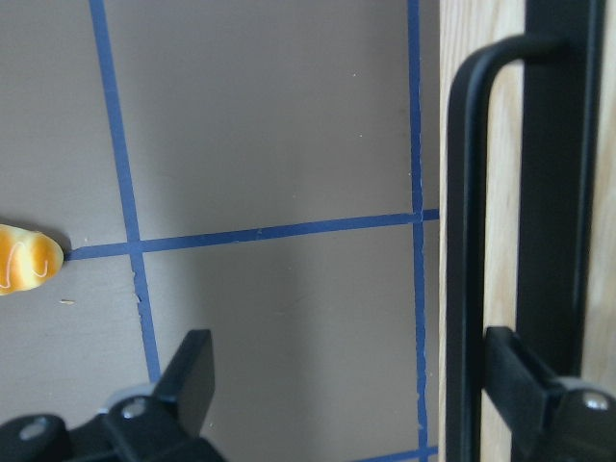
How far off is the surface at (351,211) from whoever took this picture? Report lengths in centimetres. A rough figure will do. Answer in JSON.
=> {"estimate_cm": 39}
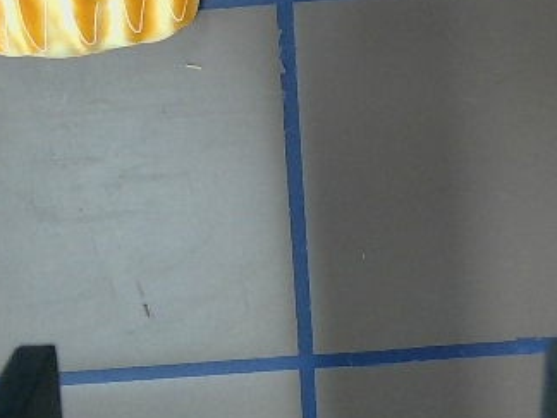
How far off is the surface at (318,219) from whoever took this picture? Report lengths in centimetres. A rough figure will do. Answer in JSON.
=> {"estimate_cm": 52}
